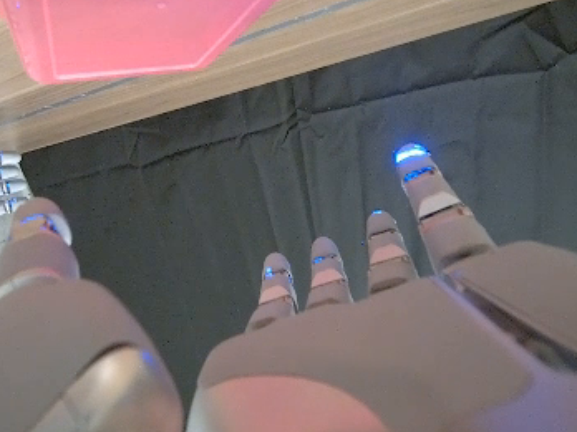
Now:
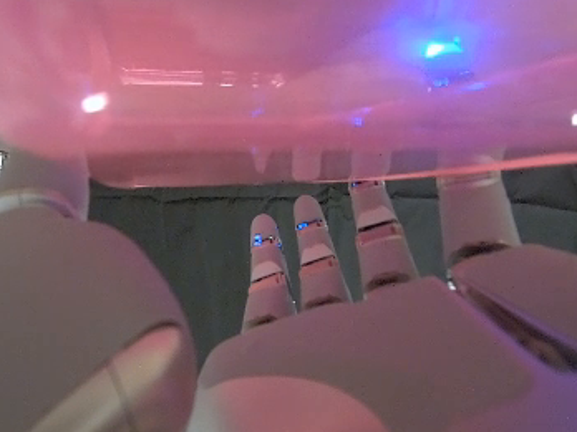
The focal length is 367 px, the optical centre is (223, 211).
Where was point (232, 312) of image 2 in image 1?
[230, 258]
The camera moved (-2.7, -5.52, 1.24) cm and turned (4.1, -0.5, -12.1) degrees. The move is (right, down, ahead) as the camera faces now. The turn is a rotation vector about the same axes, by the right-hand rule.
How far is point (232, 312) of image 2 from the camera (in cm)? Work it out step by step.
Match in image 1: (230, 258)
Lens distortion: small, but non-square pixels can throw off triangulation
Depth ≈ 86.4 cm
